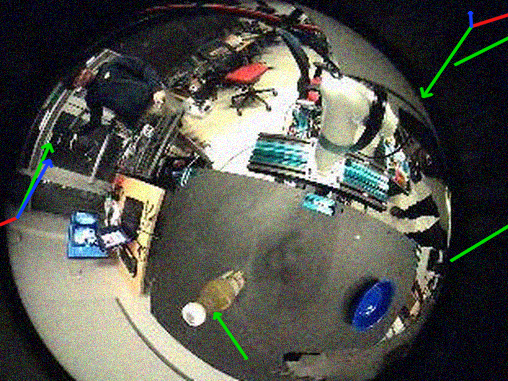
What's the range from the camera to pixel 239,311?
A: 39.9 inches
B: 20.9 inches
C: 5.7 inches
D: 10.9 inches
D
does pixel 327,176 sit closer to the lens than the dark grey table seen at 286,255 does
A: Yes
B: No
B
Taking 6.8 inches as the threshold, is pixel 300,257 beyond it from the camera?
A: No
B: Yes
B
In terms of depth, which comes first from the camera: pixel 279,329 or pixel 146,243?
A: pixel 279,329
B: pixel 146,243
A
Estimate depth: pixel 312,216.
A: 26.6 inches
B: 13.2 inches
B
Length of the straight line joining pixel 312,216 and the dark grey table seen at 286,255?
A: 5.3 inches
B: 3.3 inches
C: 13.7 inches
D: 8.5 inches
A
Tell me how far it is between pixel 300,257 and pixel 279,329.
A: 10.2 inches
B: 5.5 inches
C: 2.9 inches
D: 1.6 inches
A
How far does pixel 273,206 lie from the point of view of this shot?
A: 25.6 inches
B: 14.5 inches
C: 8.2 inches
B
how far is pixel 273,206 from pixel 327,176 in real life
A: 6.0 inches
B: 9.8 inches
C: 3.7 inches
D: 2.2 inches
B
